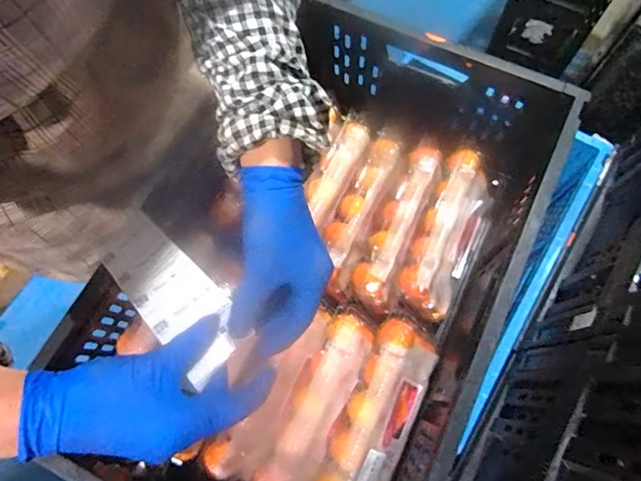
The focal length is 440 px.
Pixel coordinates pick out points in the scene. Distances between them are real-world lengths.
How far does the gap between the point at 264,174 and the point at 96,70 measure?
15.9cm

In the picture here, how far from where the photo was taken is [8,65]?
245mm

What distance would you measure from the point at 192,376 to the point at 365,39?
0.468 meters

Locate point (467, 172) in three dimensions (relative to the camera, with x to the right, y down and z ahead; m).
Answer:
(0.197, -0.092, 0.577)

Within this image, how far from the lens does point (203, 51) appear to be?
1.141 ft

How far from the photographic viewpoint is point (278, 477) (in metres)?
0.468

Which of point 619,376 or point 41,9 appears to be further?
point 619,376

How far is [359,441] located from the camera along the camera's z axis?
48.2 centimetres

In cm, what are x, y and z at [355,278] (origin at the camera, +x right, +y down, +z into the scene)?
(4.3, 4.6, 54.4)

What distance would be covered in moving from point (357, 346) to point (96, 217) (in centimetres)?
35.7

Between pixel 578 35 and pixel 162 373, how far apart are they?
4.010ft

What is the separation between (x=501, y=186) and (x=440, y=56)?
0.255m

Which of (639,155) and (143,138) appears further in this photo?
(639,155)

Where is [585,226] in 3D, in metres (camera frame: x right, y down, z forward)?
(0.407, -0.022, 0.656)

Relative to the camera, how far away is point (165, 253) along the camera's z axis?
0.422 m

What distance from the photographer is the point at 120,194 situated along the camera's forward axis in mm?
499

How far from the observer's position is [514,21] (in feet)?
3.699

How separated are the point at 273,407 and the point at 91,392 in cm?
25.4

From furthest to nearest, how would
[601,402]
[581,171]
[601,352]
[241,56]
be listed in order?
[581,171] > [601,352] > [601,402] > [241,56]

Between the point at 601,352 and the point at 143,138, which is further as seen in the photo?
the point at 143,138

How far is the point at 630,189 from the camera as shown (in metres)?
0.587

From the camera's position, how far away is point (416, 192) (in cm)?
56.7

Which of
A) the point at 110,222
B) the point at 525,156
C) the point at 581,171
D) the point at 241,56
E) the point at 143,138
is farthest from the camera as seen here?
the point at 581,171
